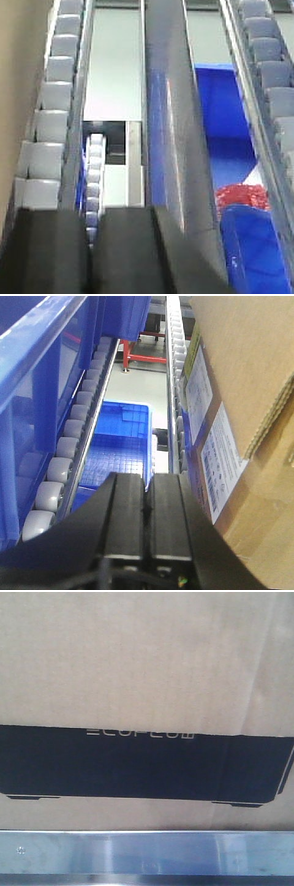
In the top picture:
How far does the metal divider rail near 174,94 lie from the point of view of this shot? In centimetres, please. 40 centimeters
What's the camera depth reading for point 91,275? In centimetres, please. 9 centimeters
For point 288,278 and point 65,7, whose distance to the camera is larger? Point 65,7
